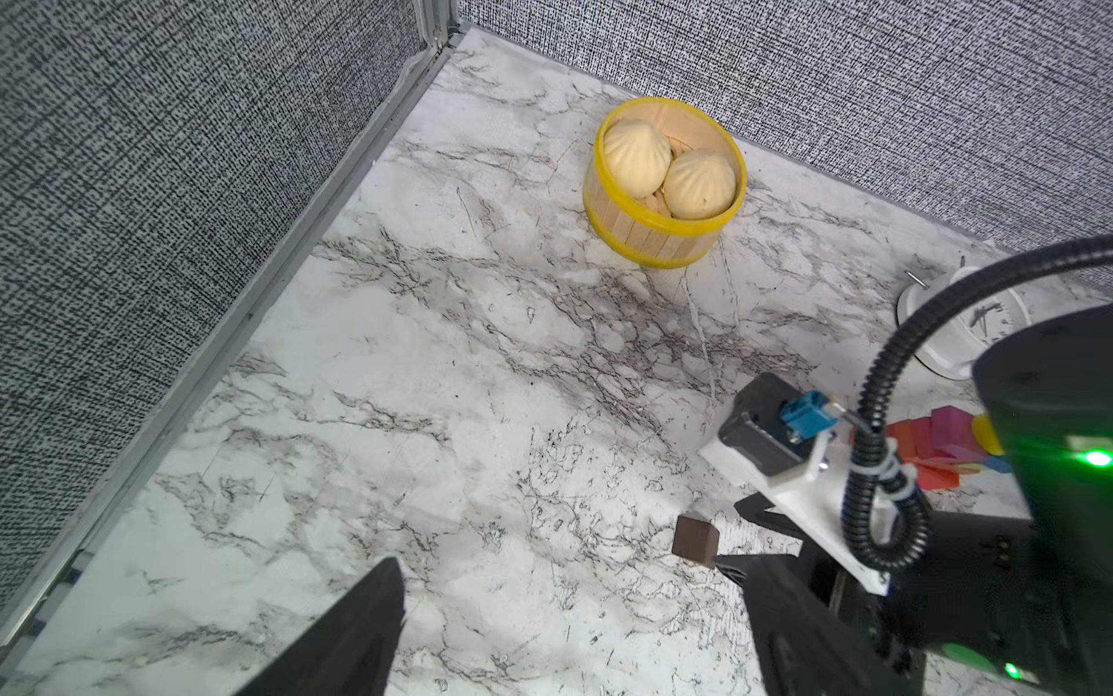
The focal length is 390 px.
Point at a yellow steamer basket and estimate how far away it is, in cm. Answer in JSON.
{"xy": [655, 240], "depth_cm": 38.8}
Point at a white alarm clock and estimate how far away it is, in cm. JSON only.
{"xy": [995, 317], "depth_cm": 42.6}
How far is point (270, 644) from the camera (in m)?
0.259
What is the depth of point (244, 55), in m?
0.321
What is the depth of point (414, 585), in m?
0.285
